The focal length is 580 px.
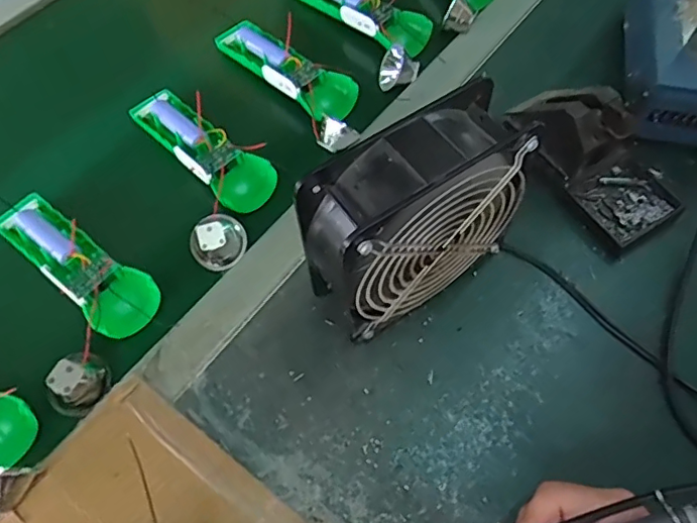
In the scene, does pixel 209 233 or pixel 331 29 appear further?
pixel 331 29

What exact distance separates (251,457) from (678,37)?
41.5cm

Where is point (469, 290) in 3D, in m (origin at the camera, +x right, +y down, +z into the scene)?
(0.093, 0.022, 0.436)

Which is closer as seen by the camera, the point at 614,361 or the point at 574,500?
the point at 574,500

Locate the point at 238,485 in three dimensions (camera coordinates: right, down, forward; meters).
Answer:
(-0.070, 0.142, 0.369)

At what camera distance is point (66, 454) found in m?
0.38

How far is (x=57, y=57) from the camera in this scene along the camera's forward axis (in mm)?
734

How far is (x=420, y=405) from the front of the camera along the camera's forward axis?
39.6 centimetres

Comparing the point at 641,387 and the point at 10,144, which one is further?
the point at 10,144

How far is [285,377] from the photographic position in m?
0.41

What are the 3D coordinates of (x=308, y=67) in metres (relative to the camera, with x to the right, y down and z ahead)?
(-0.036, -0.172, 0.512)

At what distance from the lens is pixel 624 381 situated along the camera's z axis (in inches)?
15.46

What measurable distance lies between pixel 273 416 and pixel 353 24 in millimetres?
360

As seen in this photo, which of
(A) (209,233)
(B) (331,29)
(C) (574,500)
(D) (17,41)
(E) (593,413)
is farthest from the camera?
(D) (17,41)

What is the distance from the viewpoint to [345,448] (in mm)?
385

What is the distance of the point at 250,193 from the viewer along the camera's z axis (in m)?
0.48

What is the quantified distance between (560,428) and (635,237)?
160 mm

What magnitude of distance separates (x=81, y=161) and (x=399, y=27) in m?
0.49

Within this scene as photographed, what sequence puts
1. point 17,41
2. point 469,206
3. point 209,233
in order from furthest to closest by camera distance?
1. point 17,41
2. point 209,233
3. point 469,206

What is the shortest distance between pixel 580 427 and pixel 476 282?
12.6cm

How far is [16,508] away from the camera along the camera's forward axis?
1.196 ft

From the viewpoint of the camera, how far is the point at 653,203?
44.0cm

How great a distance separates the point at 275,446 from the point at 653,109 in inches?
14.72
